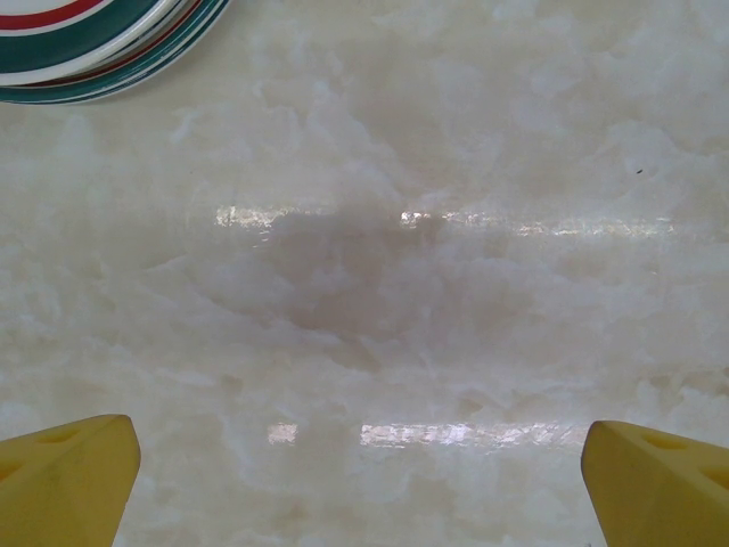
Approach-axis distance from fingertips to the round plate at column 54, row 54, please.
about 10.4 cm
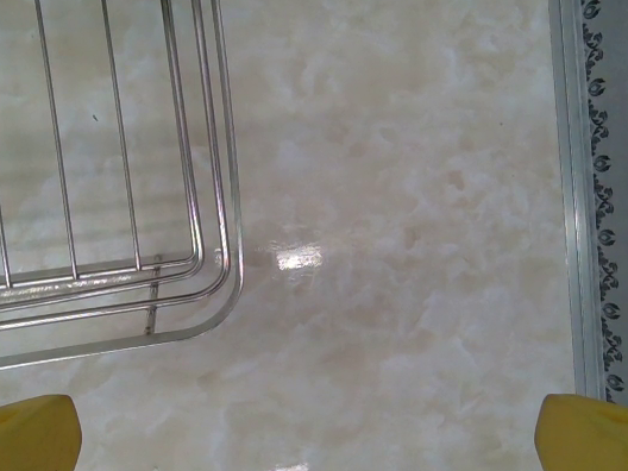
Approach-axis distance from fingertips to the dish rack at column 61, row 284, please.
about 14.4 cm
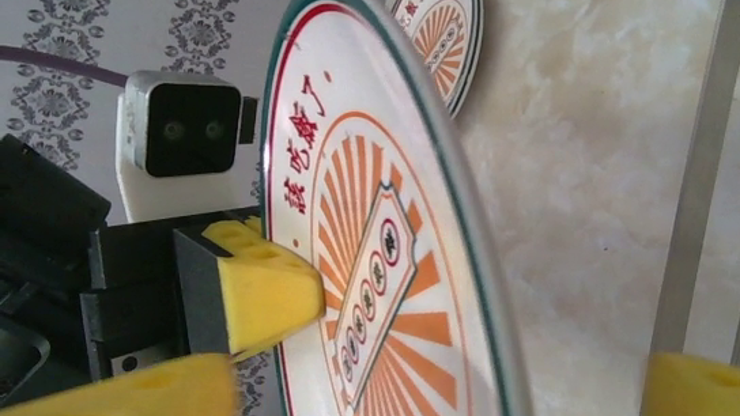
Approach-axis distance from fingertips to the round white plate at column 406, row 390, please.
about 2.6 cm
